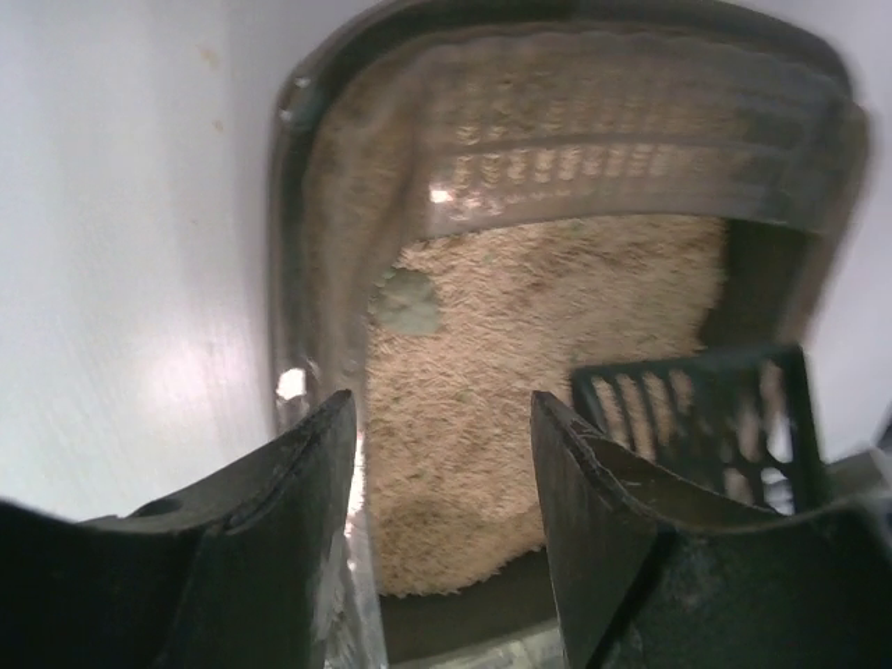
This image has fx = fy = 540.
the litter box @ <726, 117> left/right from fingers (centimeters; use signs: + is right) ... 10.4
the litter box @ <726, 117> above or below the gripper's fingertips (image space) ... above
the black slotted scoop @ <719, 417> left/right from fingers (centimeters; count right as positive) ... 11.3
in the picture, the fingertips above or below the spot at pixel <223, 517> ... above
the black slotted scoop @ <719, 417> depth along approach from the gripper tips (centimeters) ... 3.3
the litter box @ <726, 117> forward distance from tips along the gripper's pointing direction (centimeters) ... 10.6
